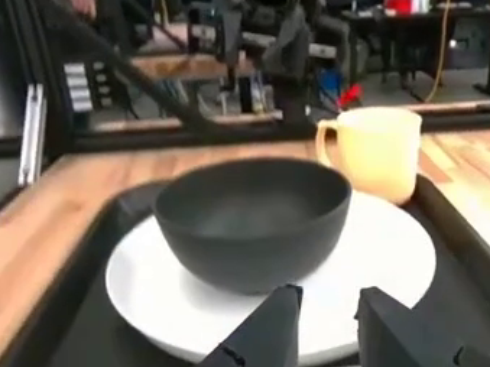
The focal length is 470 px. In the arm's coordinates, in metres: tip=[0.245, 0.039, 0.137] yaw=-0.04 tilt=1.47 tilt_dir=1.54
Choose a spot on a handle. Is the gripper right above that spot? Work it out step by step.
Handle: at (325, 124)
Going straight down, the gripper lands: below the image
Offset right in the image ≈ 0.018 m
Offset up in the image ≈ 0.431 m
Image right, in the arm's axes = (cos(yaw), sin(yaw)) = (cos(-0.04), sin(-0.04)) = (0.999, -0.040)
Image up, in the arm's axes = (-sin(yaw), cos(yaw)) = (0.040, 0.999)
Move = offset right × image right + offset up × image up = 0.018 × (0.999, -0.040) + 0.431 × (0.040, 0.999) = (0.035, 0.430) m
New position = tip + move = (0.245, 0.039) + (0.035, 0.430) = (0.280, 0.469) m
Length of the move = √(0.035² + 0.430²) = 0.431 m
Lined up (within 0.02 m)? 0.431 ≥ 0.02, so no
